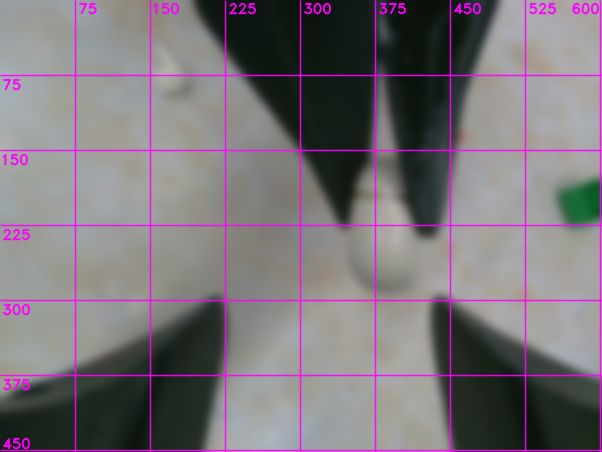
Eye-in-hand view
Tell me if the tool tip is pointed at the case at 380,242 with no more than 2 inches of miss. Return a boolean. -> True
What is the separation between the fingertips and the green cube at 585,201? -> 11.1 inches.
